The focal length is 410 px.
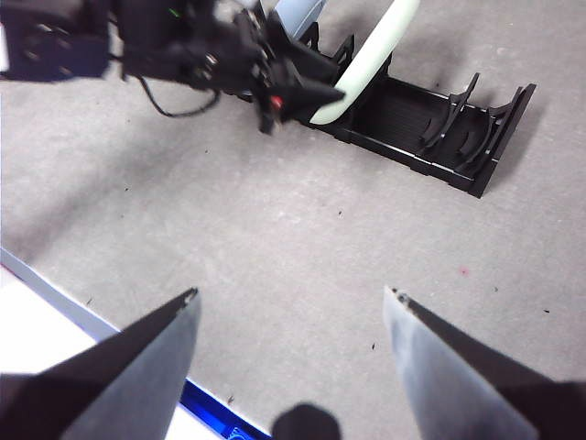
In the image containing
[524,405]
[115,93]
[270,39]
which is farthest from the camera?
[115,93]

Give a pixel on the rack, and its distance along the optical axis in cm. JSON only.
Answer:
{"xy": [430, 128], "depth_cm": 54.5}

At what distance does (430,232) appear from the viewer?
0.493m

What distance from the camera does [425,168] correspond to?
0.517m

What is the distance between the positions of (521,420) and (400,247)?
0.427m

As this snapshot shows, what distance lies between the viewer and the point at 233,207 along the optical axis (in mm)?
543

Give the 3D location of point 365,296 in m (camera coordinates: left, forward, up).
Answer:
(-0.074, 0.469, -0.089)

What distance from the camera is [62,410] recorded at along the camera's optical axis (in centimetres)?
6.3

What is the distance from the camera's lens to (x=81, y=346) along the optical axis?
49.1 centimetres

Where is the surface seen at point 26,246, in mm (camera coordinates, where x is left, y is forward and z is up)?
(370, 560, -37)

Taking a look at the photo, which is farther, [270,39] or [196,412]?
[196,412]

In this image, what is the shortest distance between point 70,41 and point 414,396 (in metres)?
0.348

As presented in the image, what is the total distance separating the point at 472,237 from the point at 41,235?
557 millimetres

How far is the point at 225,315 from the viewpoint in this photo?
1.582ft

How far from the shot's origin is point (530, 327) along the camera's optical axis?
0.432 m

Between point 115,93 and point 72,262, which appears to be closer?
point 72,262

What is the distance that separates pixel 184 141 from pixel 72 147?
0.176m

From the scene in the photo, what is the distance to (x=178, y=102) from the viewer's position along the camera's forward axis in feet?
2.091
